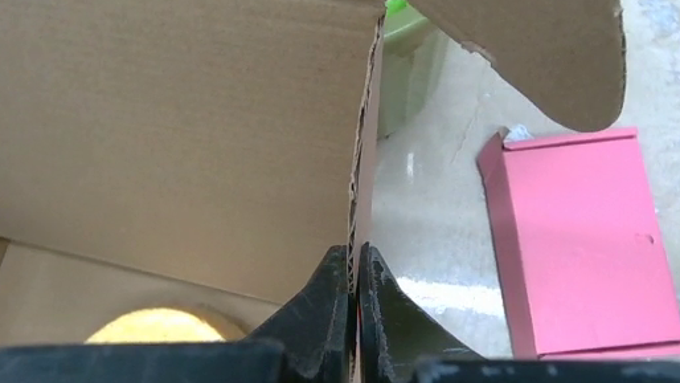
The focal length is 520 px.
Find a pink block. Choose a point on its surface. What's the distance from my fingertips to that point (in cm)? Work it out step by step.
Where the fingertips would meet: at (353, 257), depth ≈ 14.9 cm
Pink block: at (588, 286), depth ≈ 28.8 cm
Forward = object depth - fingertip depth = 28.8 - 14.9 = 13.9 cm
Right of the fingertips ≈ 12.9 cm
Down from the fingertips ≈ 3.3 cm
Distance = sqrt(forward^2 + right^2 + down^2) = sqrt(13.9^2 + 12.9^2 + 3.3^2) = 19.2 cm
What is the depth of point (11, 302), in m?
0.341
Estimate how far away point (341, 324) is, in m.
0.090
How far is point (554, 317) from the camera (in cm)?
28.5
